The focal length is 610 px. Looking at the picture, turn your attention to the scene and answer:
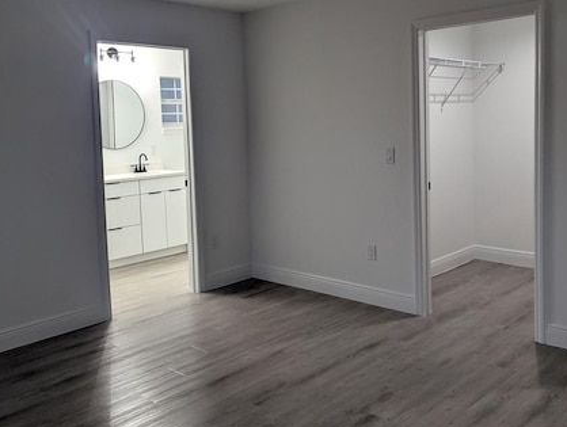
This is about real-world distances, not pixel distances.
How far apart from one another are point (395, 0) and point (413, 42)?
33 cm

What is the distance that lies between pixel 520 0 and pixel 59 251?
3.33 metres

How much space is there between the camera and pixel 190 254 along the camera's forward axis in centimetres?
510

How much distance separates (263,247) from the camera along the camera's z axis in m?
5.40

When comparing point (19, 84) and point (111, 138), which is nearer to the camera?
point (19, 84)

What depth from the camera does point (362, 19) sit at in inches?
170

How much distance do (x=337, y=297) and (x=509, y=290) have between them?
1353 millimetres

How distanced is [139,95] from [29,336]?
3219mm

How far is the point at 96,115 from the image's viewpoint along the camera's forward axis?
4.21m

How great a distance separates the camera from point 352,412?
2.98 meters

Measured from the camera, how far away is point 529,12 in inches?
137

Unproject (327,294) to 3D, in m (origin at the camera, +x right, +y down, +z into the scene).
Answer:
(0.35, 0.64, 4.89)

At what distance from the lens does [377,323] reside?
13.8ft

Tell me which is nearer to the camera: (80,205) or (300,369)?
(300,369)

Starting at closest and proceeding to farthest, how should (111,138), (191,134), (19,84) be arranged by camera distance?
(19,84)
(191,134)
(111,138)

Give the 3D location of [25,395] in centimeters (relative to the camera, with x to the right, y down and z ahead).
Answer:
(-137, 96, 332)

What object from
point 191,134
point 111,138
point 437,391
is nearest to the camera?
point 437,391

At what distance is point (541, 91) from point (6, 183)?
329 cm

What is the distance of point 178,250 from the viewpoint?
6676mm

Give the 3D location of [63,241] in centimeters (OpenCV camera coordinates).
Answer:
(-148, 19, 414)

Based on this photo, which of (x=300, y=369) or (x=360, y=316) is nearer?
(x=300, y=369)

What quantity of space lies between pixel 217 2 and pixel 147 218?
2419 mm

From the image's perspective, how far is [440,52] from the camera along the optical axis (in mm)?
5077
